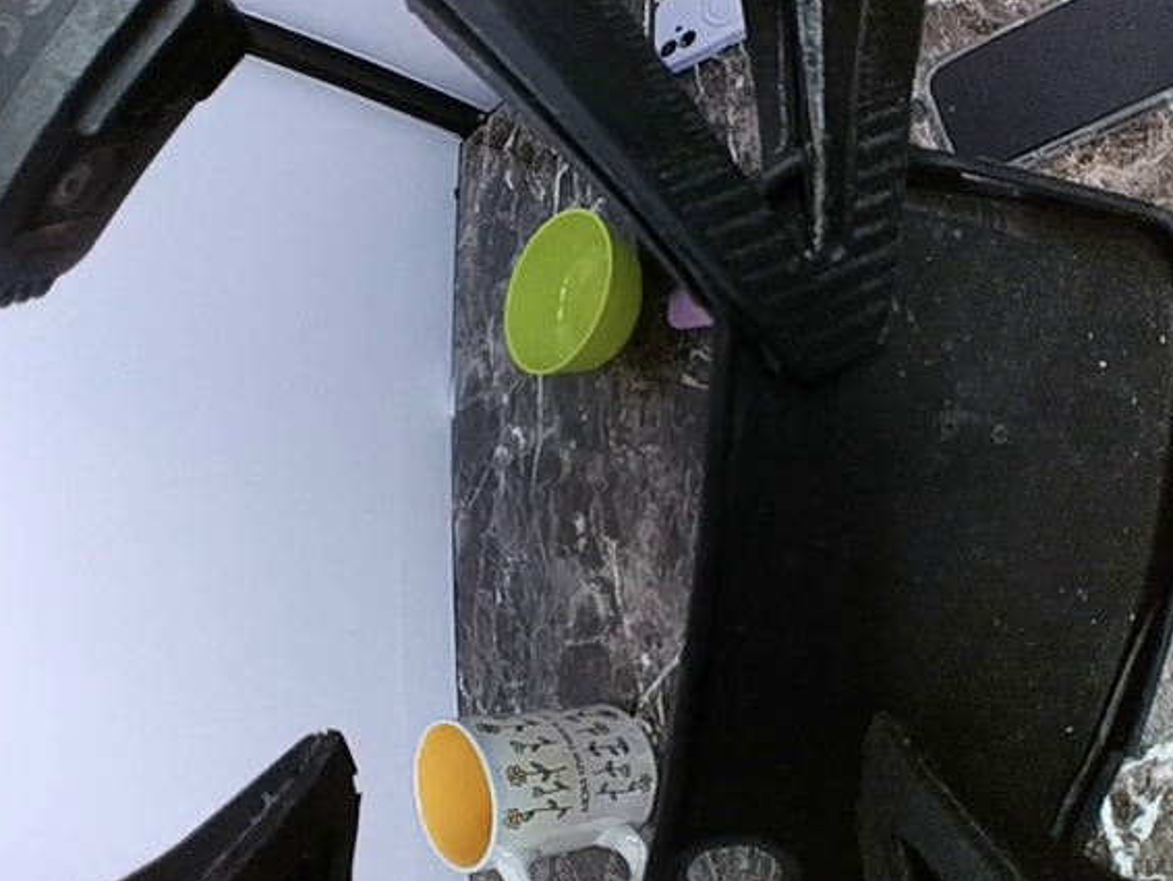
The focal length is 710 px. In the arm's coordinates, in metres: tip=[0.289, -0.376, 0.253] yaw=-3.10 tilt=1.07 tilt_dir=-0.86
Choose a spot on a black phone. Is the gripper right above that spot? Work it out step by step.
Black phone: pixel (1132, 42)
Spot straight below the gripper: (642, 768)
Gap right in the image ≈ 0.115 m
Gap up in the image ≈ 0.244 m
Image right, in the arm's axes = (cos(yaw), sin(yaw)) = (cos(-3.10), sin(-3.10)) = (-0.999, -0.042)
Image up, in the arm's axes = (-sin(yaw), cos(yaw)) = (0.042, -0.999)
Move = gap right × image right + gap up × image up = 0.115 × (-0.999, -0.042) + 0.244 × (0.042, -0.999) = (-0.105, -0.249) m
Goal = tip + move = (0.289, -0.376) + (-0.105, -0.249) = (0.184, -0.625) m
Distance to move = √((-0.105)² + (-0.249)²) = 0.270 m
Lined up (within 0.02 m)? 0.270 ≥ 0.02, so no
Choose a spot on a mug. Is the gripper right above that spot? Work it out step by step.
Mug: pixel (533, 786)
Spot straight below the gripper: (642, 768)
Gap right in the image ≈ -0.222 m
Gap up in the image ≈ -0.056 m
Image right, in the arm's axes = (cos(yaw), sin(yaw)) = (cos(-3.10), sin(-3.10)) = (-0.999, -0.042)
Image up, in the arm's axes = (-sin(yaw), cos(yaw)) = (0.042, -0.999)
Move = gap right × image right + gap up × image up = -0.222 × (-0.999, -0.042) + (-0.056) × (0.042, -0.999) = (0.219, 0.065) m
Goal = tip + move = (0.289, -0.376) + (0.219, 0.065) = (0.508, -0.311) m
Distance to move = √(0.219² + 0.065²) = 0.228 m
Lined up (within 0.02 m)? 0.228 ≥ 0.02, so no
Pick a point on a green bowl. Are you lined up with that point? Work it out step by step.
Green bowl: pixel (575, 291)
Spot straight below the gripper: (642, 768)
Gap right in the image ≈ -0.270 m
Gap up in the image ≈ 0.260 m
Image right, in the arm's axes = (cos(yaw), sin(yaw)) = (cos(-3.10), sin(-3.10)) = (-0.999, -0.042)
Image up, in the arm's axes = (-sin(yaw), cos(yaw)) = (0.042, -0.999)
Move = gap right × image right + gap up × image up = -0.270 × (-0.999, -0.042) + 0.260 × (0.042, -0.999) = (0.281, -0.248) m
Goal = tip + move = (0.289, -0.376) + (0.281, -0.248) = (0.570, -0.624) m
Distance to move = √(0.281² + (-0.248)²) = 0.375 m
Lined up (within 0.02 m)? 0.375 ≥ 0.02, so no
